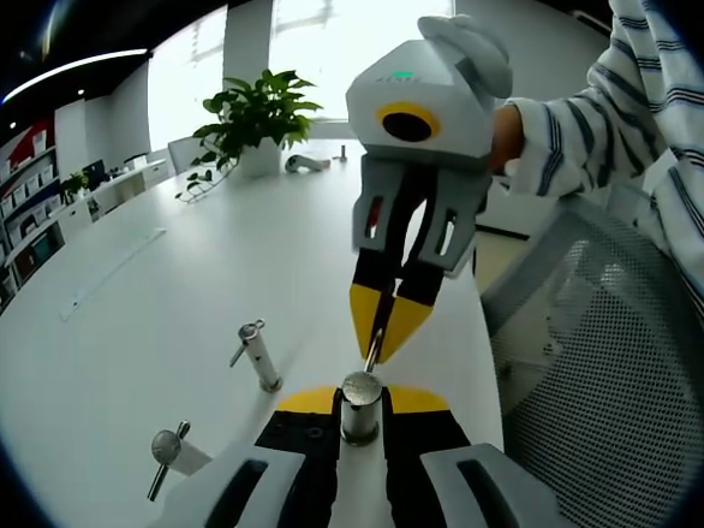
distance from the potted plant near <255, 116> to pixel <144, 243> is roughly 49.1 centimetres
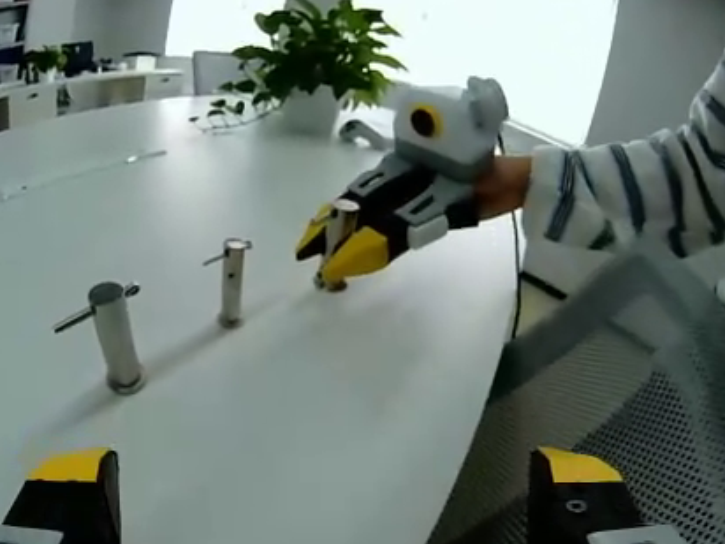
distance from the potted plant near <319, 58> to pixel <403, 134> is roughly 62.5 centimetres
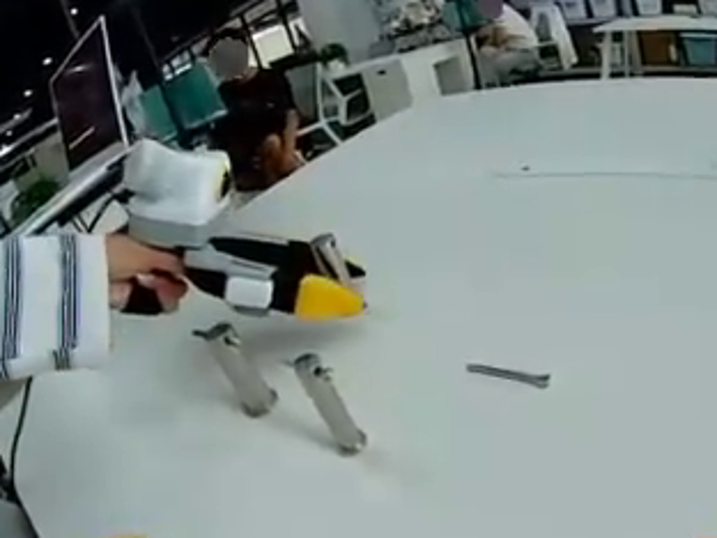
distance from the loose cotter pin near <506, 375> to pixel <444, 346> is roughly 5.4 centimetres
